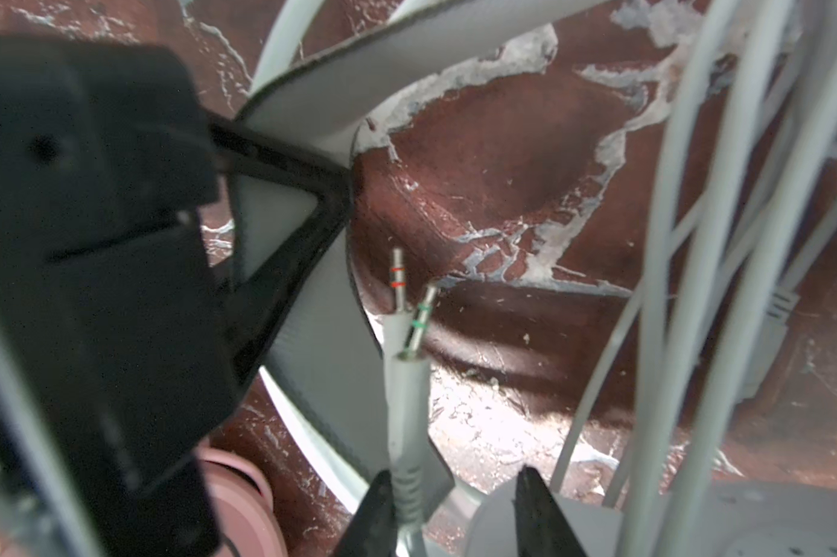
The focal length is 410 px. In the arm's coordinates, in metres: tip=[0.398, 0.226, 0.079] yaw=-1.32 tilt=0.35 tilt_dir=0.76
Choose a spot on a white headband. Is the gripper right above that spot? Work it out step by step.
White headband: pixel (451, 26)
Where the gripper would land: (479, 367)
Offset right in the image ~ 0.000 m
Offset up in the image ~ 0.095 m
Image right, in the arm's axes = (cos(yaw), sin(yaw)) = (cos(-1.32), sin(-1.32)) = (0.248, -0.969)
Image up, in the arm's axes = (-sin(yaw), cos(yaw)) = (0.969, 0.248)
Move = offset right * image right + offset up * image up = 0.000 * (0.248, -0.969) + 0.095 * (0.969, 0.248) = (0.092, 0.024) m
New position = tip + move = (0.398, 0.226) + (0.092, 0.024) = (0.490, 0.250) m
Distance to move = sqrt(0.092**2 + 0.024**2) = 0.095 m
Lined up (within 0.02 m)? 0.095 >= 0.02, so no
